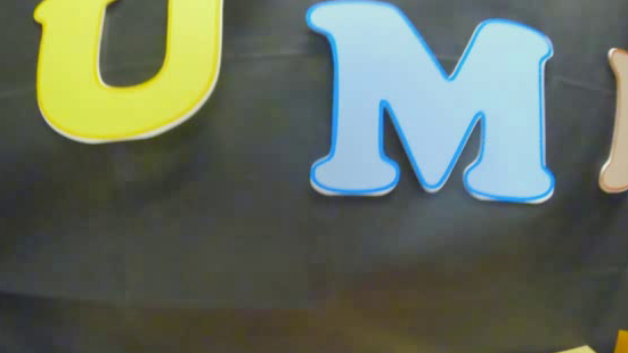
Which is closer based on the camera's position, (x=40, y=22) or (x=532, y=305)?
(x=40, y=22)

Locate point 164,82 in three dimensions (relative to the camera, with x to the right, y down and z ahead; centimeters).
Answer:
(-21.5, -17.0, 50.2)

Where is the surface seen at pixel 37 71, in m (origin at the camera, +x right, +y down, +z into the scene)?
(-0.459, -0.245, 0.480)

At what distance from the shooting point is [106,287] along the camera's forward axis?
0.50 m

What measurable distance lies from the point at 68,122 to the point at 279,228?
1.278 ft

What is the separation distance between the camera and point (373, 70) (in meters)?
0.51

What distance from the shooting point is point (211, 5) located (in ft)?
1.65

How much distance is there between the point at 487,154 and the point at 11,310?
0.91 meters

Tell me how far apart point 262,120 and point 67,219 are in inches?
14.23

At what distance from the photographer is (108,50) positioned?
49.6 cm

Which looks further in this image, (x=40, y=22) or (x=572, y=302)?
(x=572, y=302)

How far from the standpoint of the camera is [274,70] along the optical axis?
51.6 cm

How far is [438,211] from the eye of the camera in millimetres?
558

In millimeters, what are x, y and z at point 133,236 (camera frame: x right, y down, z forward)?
(-281, 97, 513)

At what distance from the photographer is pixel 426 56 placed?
20.06 inches

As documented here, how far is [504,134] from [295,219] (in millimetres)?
365

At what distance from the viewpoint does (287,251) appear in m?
0.53

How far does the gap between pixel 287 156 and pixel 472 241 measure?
1.127 feet

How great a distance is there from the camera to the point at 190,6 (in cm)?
50.1

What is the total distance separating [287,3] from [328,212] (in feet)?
1.22
